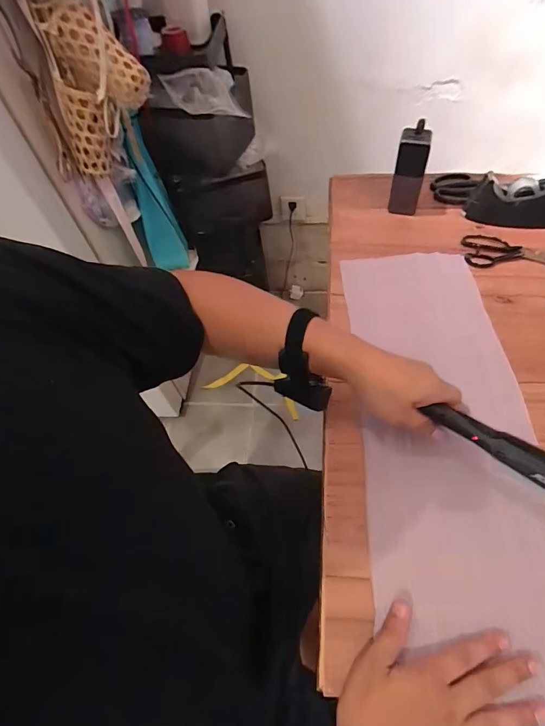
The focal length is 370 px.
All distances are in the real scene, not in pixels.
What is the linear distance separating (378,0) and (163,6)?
0.531 m

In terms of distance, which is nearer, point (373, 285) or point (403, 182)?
point (373, 285)

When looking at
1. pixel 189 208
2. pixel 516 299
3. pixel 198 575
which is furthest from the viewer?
pixel 189 208

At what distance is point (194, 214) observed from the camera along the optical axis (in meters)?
1.046

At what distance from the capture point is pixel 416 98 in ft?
3.625

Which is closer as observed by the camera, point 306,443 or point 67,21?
point 67,21

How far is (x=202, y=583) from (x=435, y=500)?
0.321 metres

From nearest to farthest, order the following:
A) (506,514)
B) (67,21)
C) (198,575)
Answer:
(506,514) < (198,575) < (67,21)

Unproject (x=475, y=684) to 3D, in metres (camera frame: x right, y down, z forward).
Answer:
(0.179, 0.283, 0.282)

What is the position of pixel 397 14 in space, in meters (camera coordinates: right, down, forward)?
(0.316, -0.840, 0.990)

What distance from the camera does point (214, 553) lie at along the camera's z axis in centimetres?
50.6

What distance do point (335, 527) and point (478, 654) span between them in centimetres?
17.2

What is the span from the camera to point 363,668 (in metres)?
0.295

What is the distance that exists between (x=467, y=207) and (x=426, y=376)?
1.575 ft

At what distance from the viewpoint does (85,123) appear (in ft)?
2.488

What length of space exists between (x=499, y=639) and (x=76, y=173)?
0.998 metres

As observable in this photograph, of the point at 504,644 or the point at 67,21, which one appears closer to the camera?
the point at 504,644

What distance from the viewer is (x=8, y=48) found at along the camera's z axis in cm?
66.8

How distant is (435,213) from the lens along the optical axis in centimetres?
74.4

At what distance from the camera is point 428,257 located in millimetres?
662

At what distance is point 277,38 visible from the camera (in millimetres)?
1161

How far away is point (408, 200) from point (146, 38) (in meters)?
0.682

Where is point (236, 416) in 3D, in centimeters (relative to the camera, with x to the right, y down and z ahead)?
(-12.3, 20.8, 135.3)
